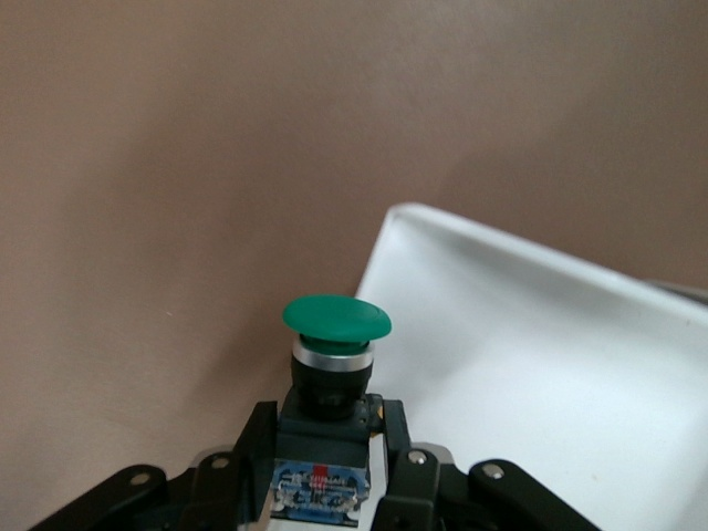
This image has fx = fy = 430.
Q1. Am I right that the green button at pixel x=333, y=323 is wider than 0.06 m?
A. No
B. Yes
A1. A

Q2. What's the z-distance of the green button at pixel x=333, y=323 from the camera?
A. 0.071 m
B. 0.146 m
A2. B

